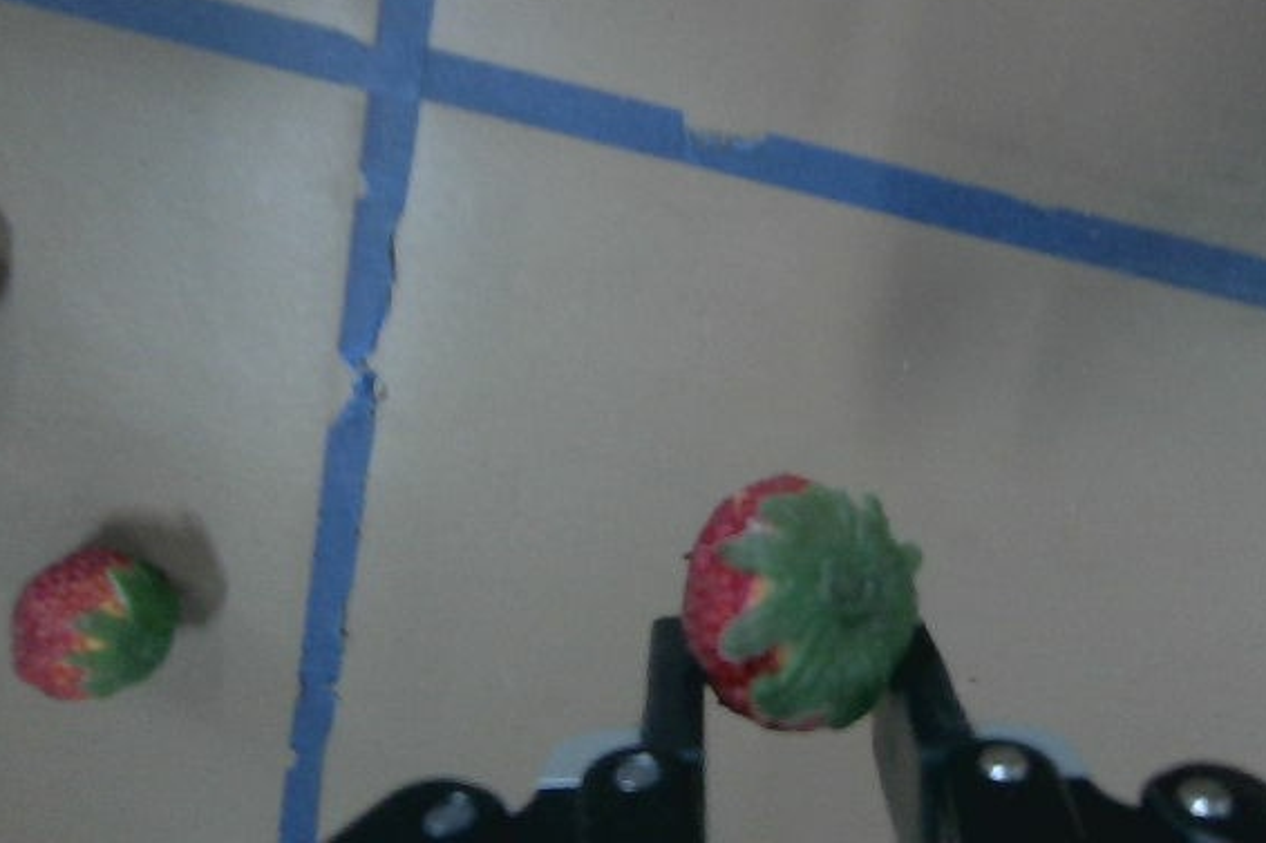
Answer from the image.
width of the strawberry at (799,602) in scene (meters) = 0.032
the strawberry at (799,602) camera distance (meters) = 0.139
